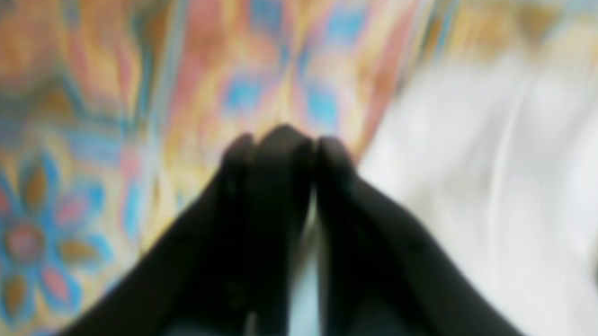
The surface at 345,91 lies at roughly 17.7 cm from the camera.
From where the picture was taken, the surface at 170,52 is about 17.5 cm away.
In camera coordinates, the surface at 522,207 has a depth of 18.2 cm.
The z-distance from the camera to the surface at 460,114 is 17.8 cm.
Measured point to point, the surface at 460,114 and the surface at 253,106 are 7.4 cm apart.
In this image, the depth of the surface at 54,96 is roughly 17.6 cm.
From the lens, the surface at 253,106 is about 17.7 cm away.
